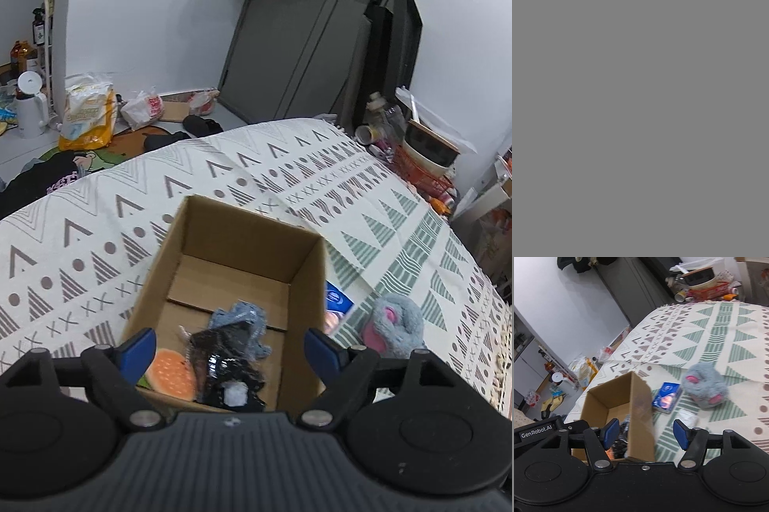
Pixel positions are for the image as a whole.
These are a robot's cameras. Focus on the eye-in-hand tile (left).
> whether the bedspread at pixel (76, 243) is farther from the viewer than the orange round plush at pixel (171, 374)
Yes
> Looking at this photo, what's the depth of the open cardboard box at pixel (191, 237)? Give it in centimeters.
34
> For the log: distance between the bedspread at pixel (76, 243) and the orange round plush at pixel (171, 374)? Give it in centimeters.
20
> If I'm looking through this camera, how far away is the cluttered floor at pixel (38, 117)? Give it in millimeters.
907
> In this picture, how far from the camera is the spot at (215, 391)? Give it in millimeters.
241
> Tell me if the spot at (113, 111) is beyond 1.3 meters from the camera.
No
